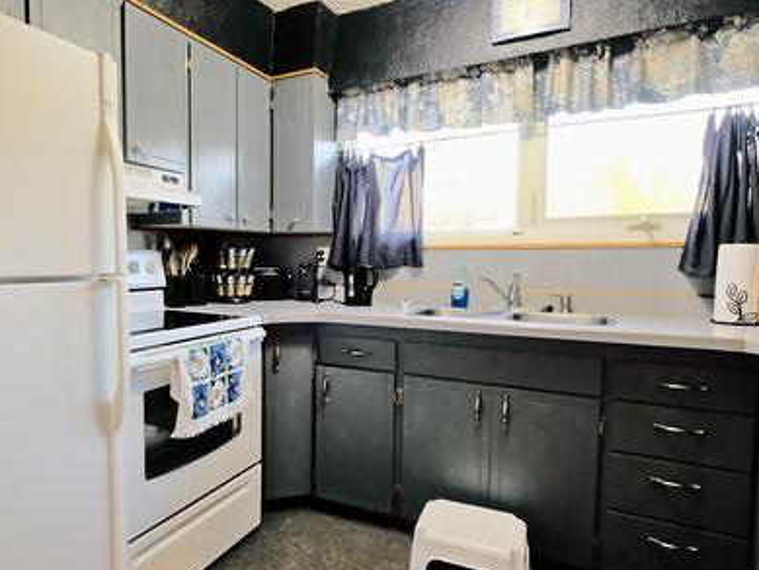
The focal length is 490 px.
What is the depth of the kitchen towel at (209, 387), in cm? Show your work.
Endpoints: (208, 341), (208, 430)
Real span: about 29.8 cm
Apparent span = 430 - 341 = 89 px
Depth = focal length * real span / apparent span = 490 * 29.8 / 89 = 164.1 cm
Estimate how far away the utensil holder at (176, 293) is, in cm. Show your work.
Endpoints: (175, 276), (175, 307)
Real span: about 15.0 cm
Apparent span = 307 - 276 = 31 px
Depth = focal length * real span / apparent span = 490 * 15.0 / 31 = 237.1 cm
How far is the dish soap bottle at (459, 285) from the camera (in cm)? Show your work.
Endpoints: (461, 266), (461, 309)
Real span: about 21.4 cm
Apparent span = 309 - 266 = 43 px
Depth = focal length * real span / apparent span = 490 * 21.4 / 43 = 243.9 cm
